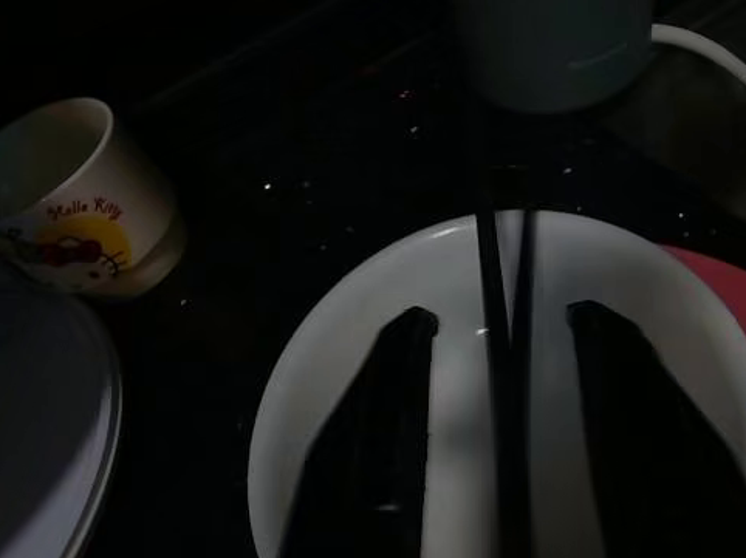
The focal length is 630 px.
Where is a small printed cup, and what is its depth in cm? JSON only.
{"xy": [56, 200], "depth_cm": 26.6}
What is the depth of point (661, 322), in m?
0.201
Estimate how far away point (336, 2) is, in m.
0.375
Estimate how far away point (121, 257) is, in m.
0.300
